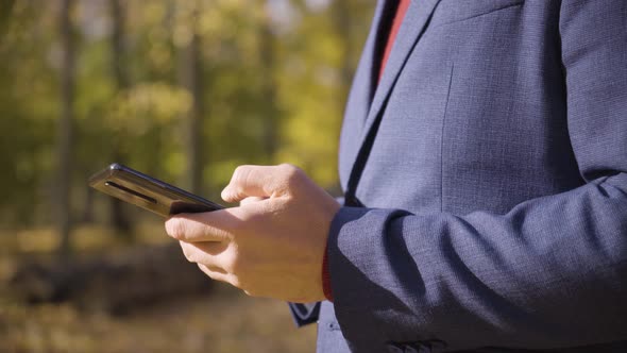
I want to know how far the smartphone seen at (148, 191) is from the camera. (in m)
~0.635 m
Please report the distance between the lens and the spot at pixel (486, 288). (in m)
~0.606 m
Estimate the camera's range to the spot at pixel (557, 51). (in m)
~0.652 m
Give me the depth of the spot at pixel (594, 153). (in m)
~0.617 m
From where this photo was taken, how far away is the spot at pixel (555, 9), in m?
~0.651 m
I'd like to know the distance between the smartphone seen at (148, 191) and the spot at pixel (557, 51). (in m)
~0.307 m
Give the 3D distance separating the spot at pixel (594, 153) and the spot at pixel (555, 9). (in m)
~0.111 m
